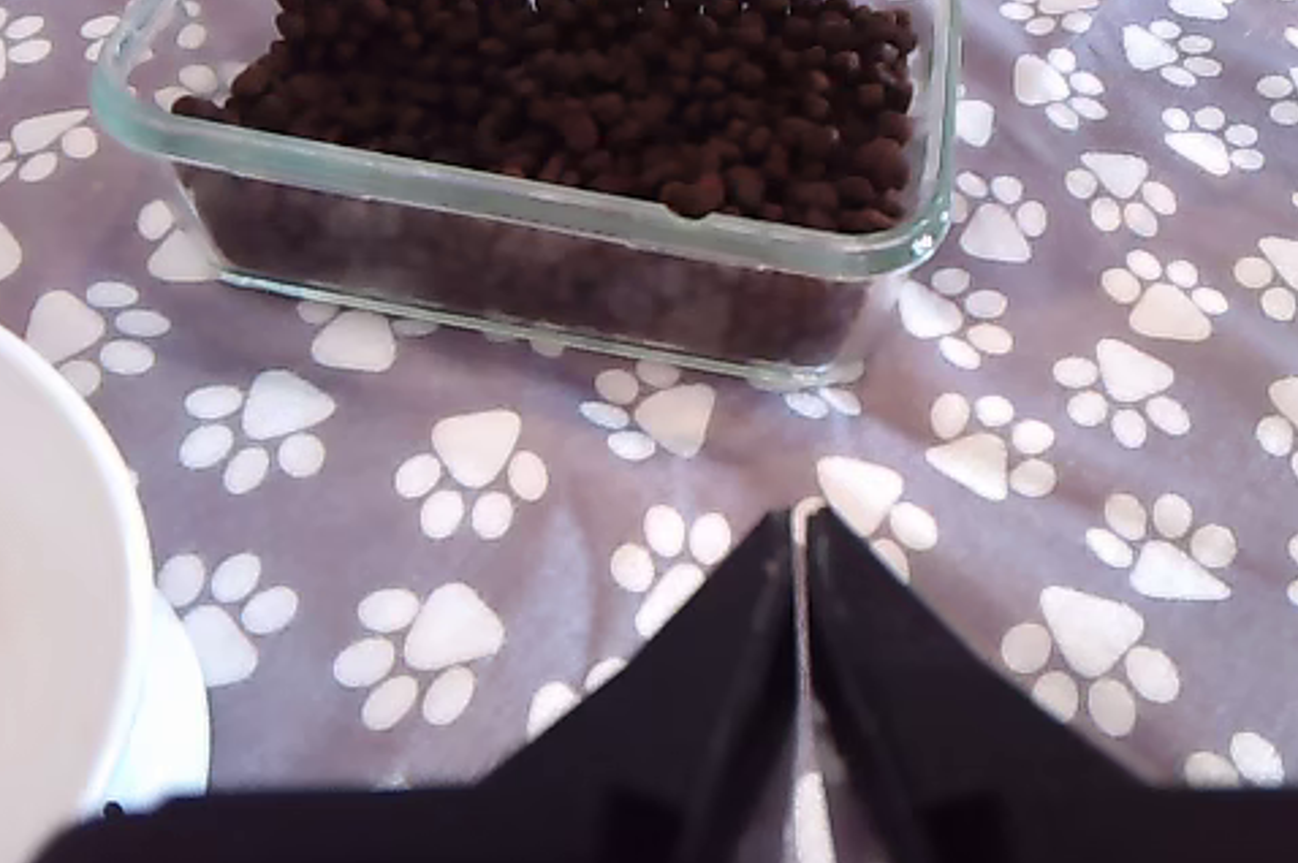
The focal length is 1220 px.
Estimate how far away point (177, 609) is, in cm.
24.9
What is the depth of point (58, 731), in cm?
18.0
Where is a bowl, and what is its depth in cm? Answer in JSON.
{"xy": [772, 305], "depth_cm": 26.9}
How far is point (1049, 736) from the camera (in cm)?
8.5
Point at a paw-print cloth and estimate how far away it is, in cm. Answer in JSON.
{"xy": [1182, 427], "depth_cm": 30.5}
